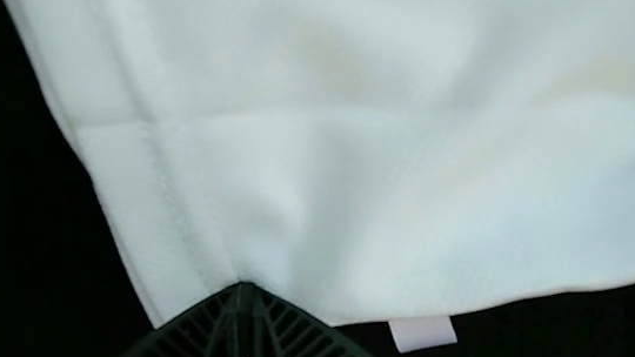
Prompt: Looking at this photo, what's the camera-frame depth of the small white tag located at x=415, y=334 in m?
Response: Roughly 0.157 m

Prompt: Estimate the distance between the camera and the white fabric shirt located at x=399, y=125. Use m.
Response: Roughly 0.147 m

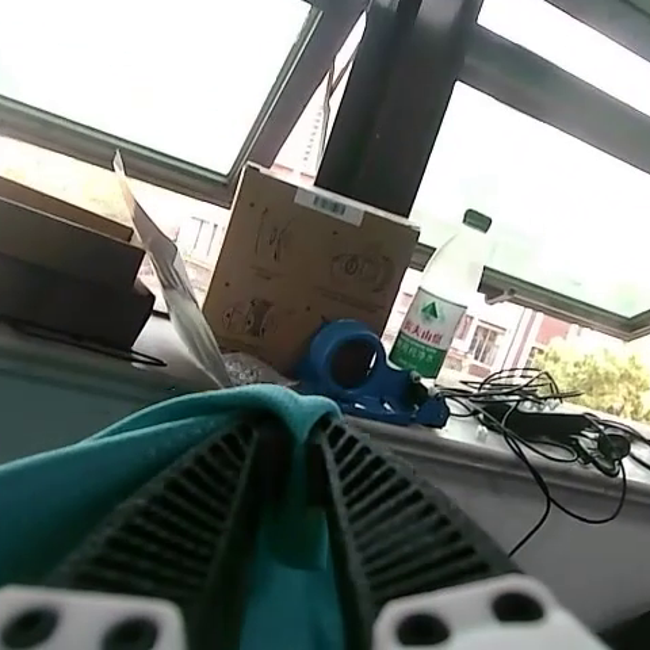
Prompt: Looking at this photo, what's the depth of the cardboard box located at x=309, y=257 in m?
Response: Roughly 0.679 m

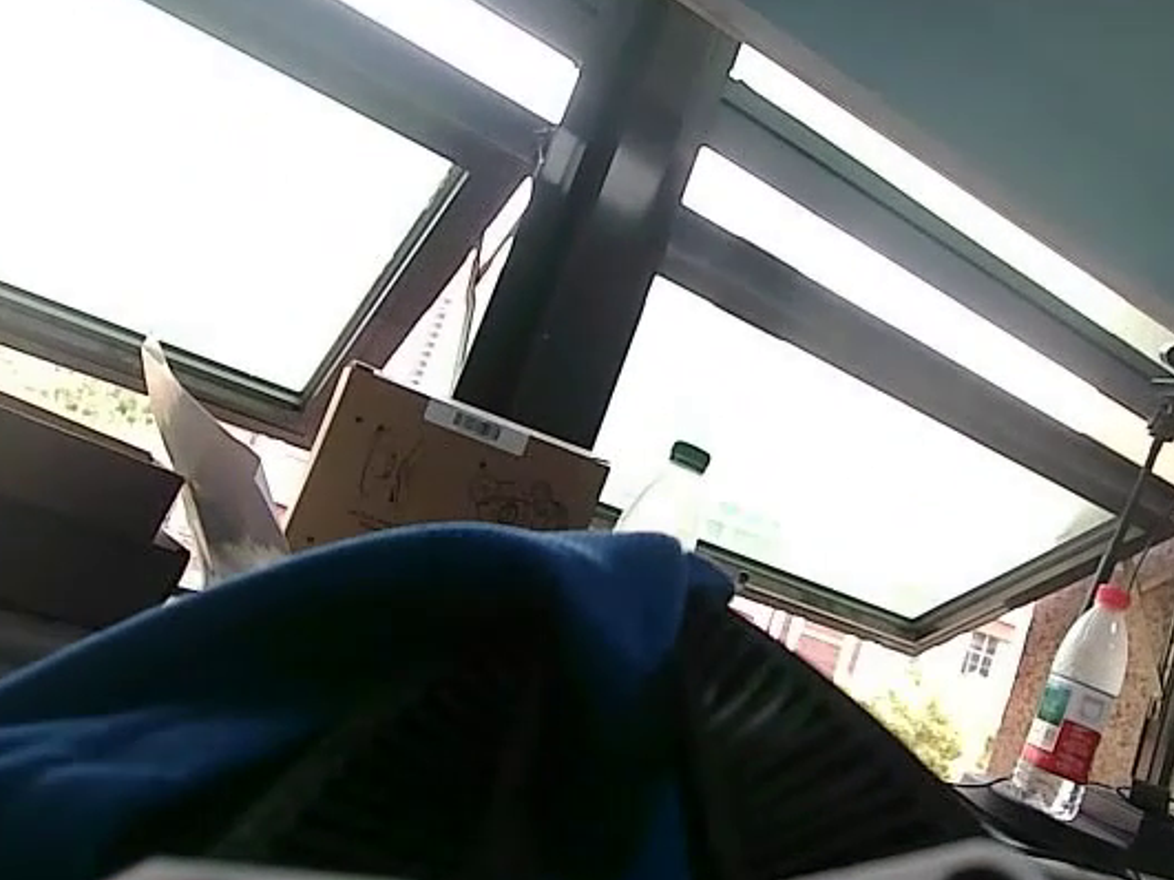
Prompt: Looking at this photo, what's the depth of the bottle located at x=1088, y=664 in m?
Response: Roughly 0.981 m

